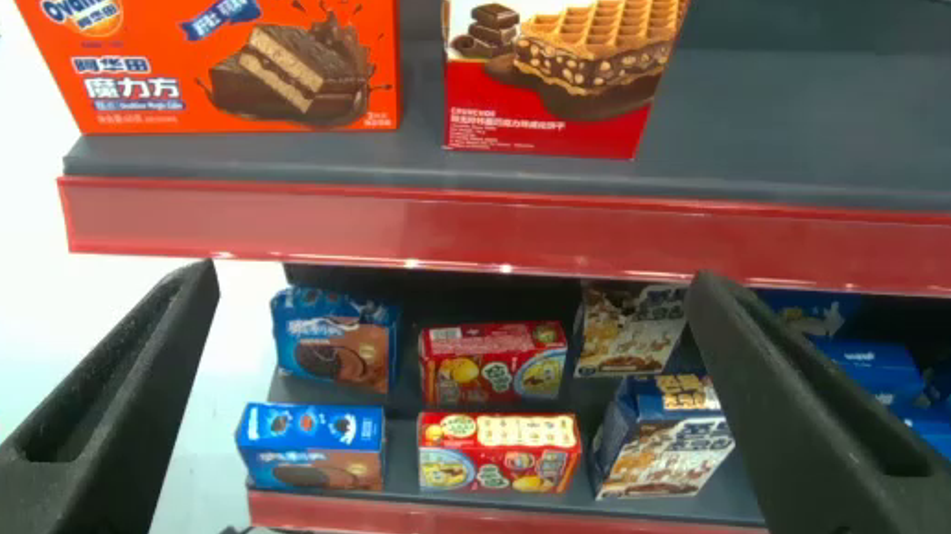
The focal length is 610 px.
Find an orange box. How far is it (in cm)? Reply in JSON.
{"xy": [205, 56], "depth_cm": 29.1}
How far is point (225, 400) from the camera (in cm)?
120.3
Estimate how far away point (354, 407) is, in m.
0.579
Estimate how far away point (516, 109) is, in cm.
28.7
